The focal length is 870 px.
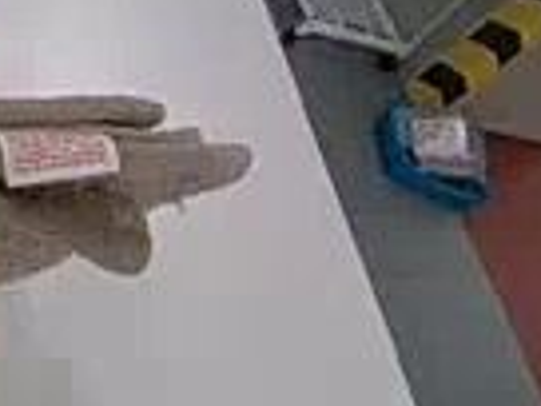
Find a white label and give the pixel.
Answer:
(57, 157)

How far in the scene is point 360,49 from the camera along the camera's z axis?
7.901 ft

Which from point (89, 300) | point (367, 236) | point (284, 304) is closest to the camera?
point (89, 300)

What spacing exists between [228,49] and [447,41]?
190.1 cm

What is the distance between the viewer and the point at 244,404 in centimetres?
38.9

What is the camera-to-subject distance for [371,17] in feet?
7.828

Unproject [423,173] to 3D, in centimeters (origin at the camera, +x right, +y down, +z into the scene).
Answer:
(37.4, -7.7, 214.9)

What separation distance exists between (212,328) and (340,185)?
1621 millimetres

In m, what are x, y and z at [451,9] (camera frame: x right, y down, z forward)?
(0.475, -0.512, 2.271)

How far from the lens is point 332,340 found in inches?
17.51

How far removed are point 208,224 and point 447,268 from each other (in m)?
1.759

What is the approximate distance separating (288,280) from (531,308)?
6.459 ft

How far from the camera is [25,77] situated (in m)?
0.408

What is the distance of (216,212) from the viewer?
0.440m

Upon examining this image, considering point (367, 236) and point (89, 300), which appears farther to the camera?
point (367, 236)

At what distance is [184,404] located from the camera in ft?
1.212

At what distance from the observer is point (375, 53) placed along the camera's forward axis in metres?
2.456
